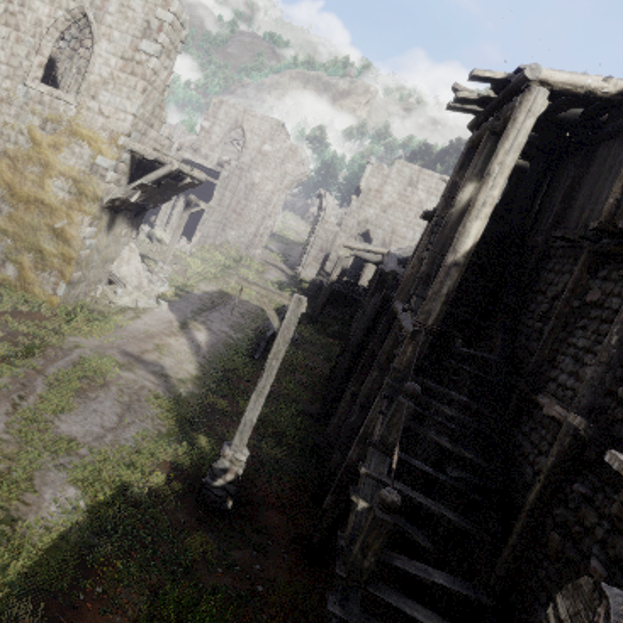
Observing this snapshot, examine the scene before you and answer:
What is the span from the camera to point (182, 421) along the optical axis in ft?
48.4

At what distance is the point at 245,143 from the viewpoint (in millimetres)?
40536

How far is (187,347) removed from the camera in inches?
775

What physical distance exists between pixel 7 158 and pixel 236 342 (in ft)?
37.3

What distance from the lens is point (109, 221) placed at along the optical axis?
63.5ft

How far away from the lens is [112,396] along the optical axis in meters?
14.1

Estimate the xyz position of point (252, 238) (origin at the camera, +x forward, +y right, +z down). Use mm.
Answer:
(41881, -4789, -5824)

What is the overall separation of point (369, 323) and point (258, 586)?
32.1 feet

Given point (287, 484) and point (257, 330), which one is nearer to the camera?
point (287, 484)

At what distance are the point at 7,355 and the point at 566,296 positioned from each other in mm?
13185

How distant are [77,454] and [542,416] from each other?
8749 millimetres

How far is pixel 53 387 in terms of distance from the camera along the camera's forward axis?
43.0 ft

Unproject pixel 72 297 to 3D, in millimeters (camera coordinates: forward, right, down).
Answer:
(19158, -8868, -507)

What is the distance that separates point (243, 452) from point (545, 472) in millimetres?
5984

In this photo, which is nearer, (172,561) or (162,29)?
(172,561)

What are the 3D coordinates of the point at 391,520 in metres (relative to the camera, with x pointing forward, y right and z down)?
(8.12, 1.00, 2.76)

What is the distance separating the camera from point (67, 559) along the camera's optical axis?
28.8ft

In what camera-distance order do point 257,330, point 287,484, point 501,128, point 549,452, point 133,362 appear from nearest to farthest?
1. point 549,452
2. point 501,128
3. point 287,484
4. point 133,362
5. point 257,330

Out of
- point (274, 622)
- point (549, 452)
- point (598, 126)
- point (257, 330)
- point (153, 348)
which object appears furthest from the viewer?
point (257, 330)

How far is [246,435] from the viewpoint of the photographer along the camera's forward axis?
39.2 feet

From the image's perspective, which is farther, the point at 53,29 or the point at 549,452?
the point at 53,29

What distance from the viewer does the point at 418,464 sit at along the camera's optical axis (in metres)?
10.1

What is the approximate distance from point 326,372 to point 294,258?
24.8m
